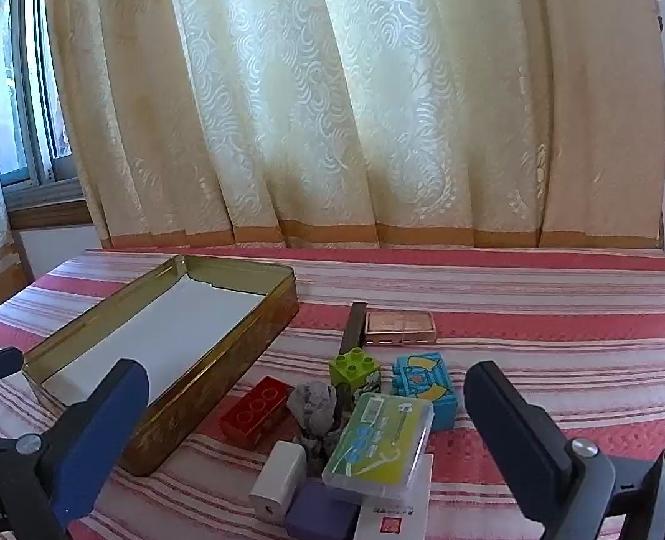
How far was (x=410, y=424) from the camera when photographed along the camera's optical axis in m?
0.22

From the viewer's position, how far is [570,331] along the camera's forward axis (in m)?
0.36

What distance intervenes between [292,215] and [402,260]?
0.654ft

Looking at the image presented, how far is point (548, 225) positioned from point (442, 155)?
0.667 feet

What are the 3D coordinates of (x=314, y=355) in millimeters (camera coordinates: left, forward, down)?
(17, 378, 86)

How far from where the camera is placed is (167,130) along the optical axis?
1.840 ft

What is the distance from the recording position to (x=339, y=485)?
7.80 inches

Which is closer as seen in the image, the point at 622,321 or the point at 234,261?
the point at 622,321

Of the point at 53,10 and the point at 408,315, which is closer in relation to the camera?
the point at 408,315

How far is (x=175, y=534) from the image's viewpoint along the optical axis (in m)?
0.20

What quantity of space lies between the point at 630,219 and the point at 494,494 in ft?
1.72

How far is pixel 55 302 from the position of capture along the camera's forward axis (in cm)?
51.5

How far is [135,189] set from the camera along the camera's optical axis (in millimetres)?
630

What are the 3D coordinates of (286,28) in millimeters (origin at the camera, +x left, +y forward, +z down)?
(60, 455, -336)

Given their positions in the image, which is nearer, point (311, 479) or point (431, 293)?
point (311, 479)

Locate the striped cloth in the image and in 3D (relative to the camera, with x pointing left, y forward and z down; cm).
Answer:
(581, 385), at (-23.0, 28.6, 10.8)

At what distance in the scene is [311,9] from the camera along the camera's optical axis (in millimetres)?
430

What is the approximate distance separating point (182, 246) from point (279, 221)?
0.657 feet
